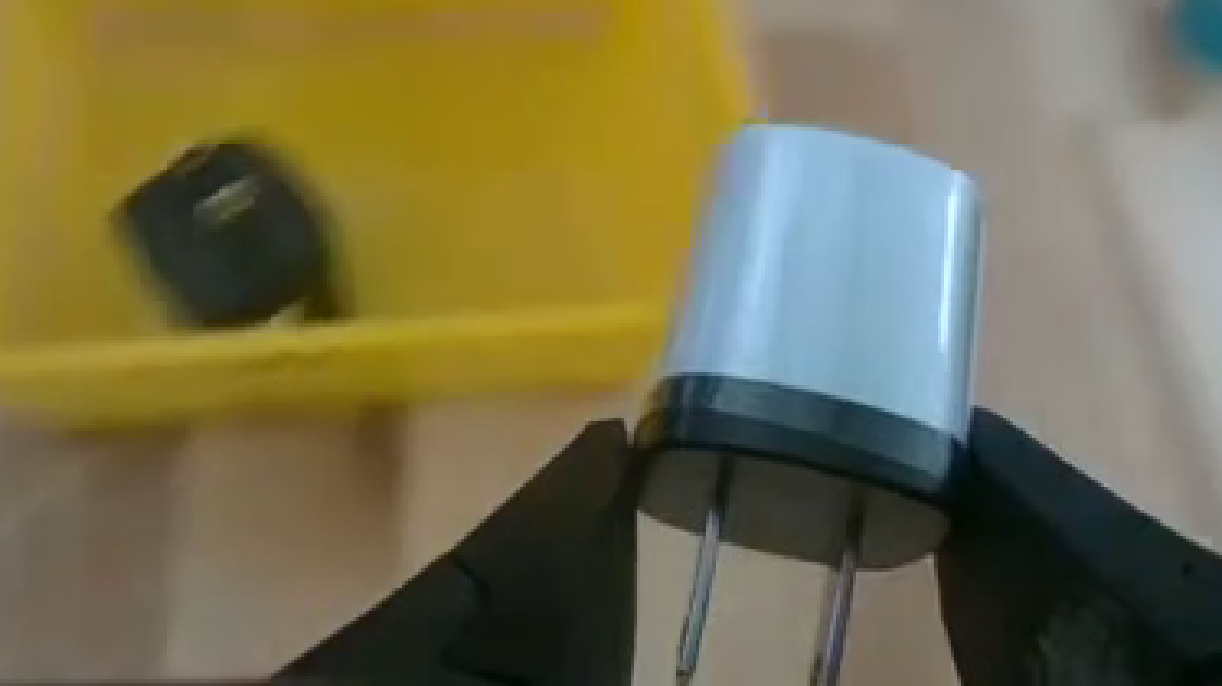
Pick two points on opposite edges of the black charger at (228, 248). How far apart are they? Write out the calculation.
Physical span ~ 3.2 cm
Edges: (155, 285), (316, 205)
Apparent span = sqrt((316 - 155)**2 + (285 - 205)**2) = 180 px
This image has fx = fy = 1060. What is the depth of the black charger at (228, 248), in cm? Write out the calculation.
Distance = focal length * physical span / apparent span = 1060 * 3.2 / 180 = 18.8 cm
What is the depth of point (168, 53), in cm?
24.8
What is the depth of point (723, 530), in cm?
10.3
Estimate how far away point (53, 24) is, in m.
0.23
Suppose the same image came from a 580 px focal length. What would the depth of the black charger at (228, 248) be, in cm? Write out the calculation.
Distance = focal length * physical span / apparent span = 580 * 3.2 / 180 = 10.3 cm
